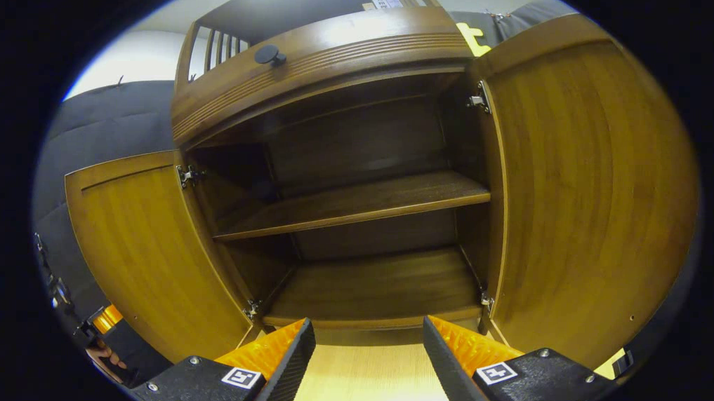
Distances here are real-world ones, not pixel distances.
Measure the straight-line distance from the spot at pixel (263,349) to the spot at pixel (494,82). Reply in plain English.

Approximately 13.4 inches.

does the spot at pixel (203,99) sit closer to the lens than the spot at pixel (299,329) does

nope

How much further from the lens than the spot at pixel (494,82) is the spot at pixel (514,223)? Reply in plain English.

1.6 inches more distance.

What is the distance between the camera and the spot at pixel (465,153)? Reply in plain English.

About 15.2 inches from the camera.

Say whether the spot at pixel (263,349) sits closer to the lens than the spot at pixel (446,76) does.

yep

